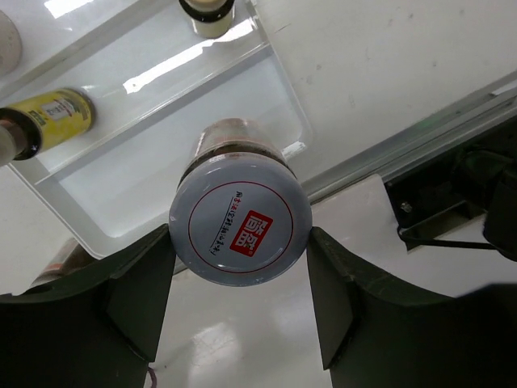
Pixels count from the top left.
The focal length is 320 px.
Prompt: Does a 4 inches opening suffice to grasp the lid at (241,217) across its width? Answer yes or no.
Response: yes

